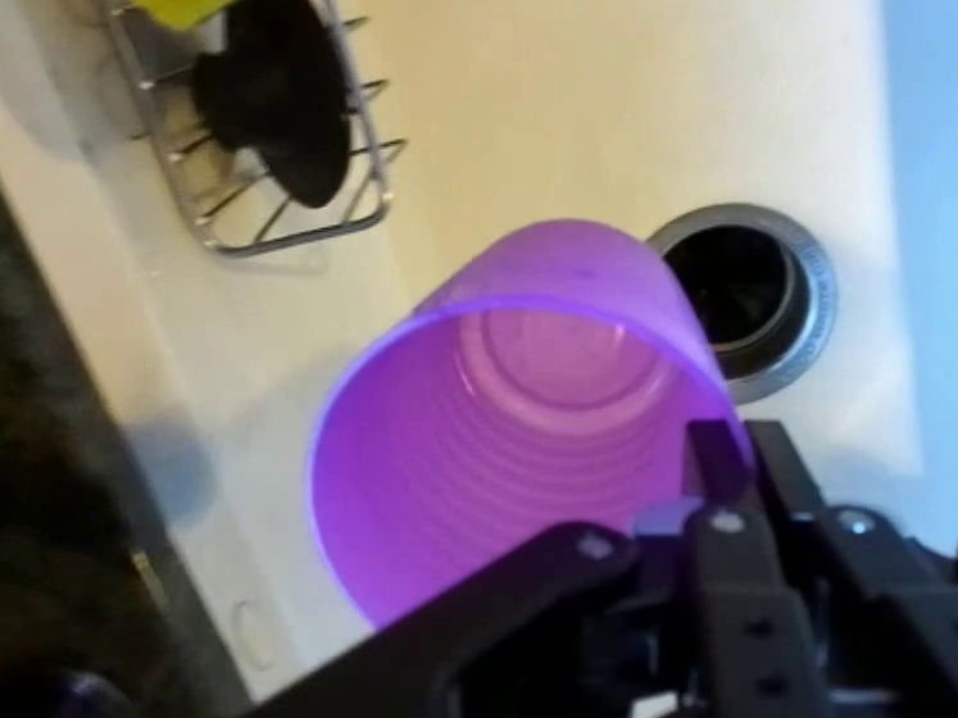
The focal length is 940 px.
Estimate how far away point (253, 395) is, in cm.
36.1
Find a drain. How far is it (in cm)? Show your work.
Position in the image: (759, 298)
Edge pixels: (714, 205), (806, 371)
Apparent size = sqrt((806 - 714)**2 + (371 - 205)**2) = 190 px
Actual size ~ 10.5 cm
Depth = focal length * actual size / apparent size = 940 * 10.5 / 190 = 51.9 cm
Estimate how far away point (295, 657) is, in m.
0.374
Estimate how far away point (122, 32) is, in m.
0.299
